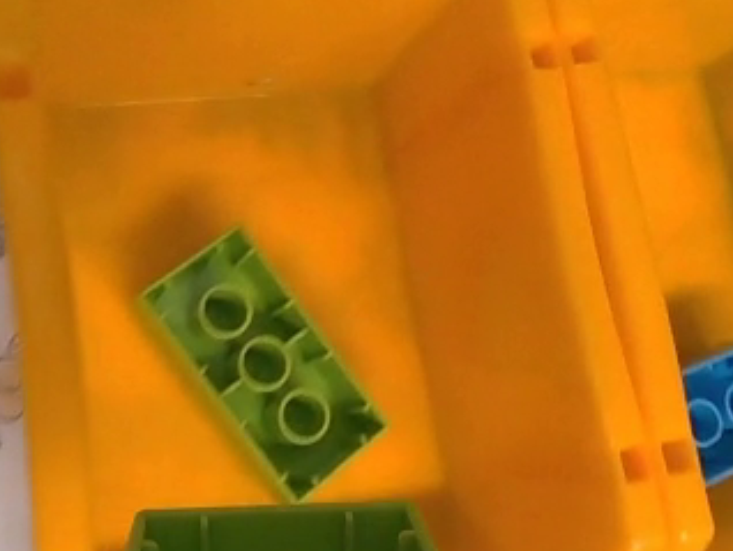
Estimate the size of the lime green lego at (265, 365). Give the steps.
Actual size ≈ 6.4 cm
Edges: (188, 261), (339, 465)
Size in the image = sqrt((339 - 188)^2 + (465 - 261)^2) = 254 px
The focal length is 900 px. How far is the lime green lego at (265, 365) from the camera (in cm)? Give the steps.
Distance from the camera = focal length * actual size / size in the image = 900 * 6.4 / 254 = 22.7 cm
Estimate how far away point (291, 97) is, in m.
0.26
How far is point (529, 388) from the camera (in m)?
0.20
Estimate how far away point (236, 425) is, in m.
0.22
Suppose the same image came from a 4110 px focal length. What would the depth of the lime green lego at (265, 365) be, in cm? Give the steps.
Distance from the camera = focal length * actual size / size in the image = 4110 * 6.4 / 254 = 103.6 cm
